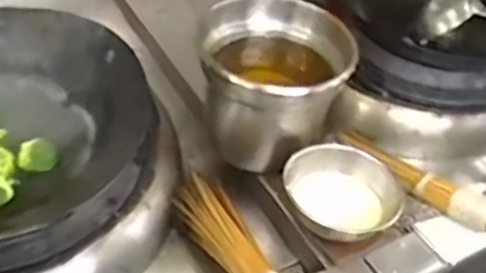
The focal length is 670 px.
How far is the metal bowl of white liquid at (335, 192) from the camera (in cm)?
97.3
